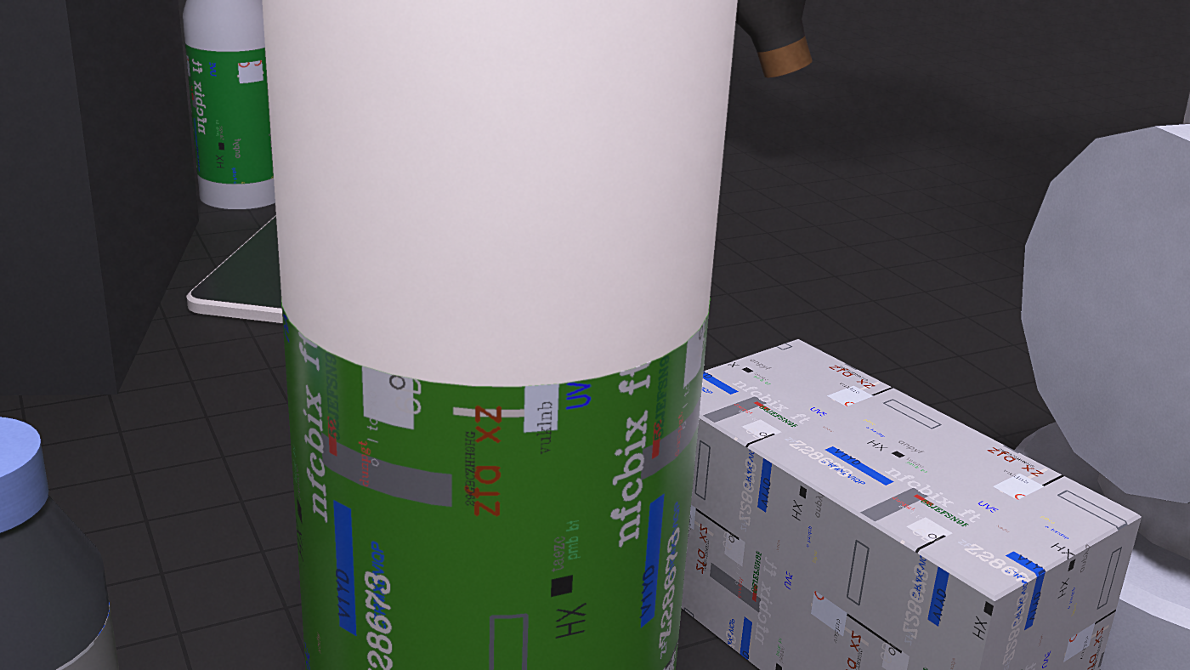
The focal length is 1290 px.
Input: which one closer to camera, the spot at (844, 157) or the box located at (886, 531)? Answer in a sentence.
Output: Between the spot at (844, 157) and the box located at (886, 531), the one more in the foreground is the box located at (886, 531).
Input: Can you measure the box located at (886, 531) to the spot at (844, 157)? Answer in a sentence.
Output: The straight-line distance between the box located at (886, 531) and the spot at (844, 157) is 564 millimeters.
Input: How much distance separates the camera from the spot at (988, 581)? Answer in a sentence.
Output: From where the picture was taken, the spot at (988, 581) is about 321 millimeters away.
Input: How far is the spot at (95, 429) from where the picture was taken? Answer in a sentence.
Output: The spot at (95, 429) has a depth from the camera of 508 millimeters.
Input: Let me know the depth of the spot at (376, 629). Answer in a sentence.
Output: From the lens, the spot at (376, 629) is about 259 millimeters away.
Input: How far does the spot at (376, 629) sit from the spot at (679, 661)? Answer in a sentence.
Output: The spot at (679, 661) and the spot at (376, 629) sit about 163 millimeters from each other.
Input: In this picture, how far from the camera is the spot at (679, 661)? Answer in a sentence.
Output: The scene depth at the spot at (679, 661) is 400 millimeters.
Input: Of the two, the spot at (807, 514) and the spot at (517, 298), which is closest to the camera? Answer in a sentence.
Output: Comparing how far the spot at (807, 514) and the spot at (517, 298) are from the camera, the nearer is the spot at (517, 298).
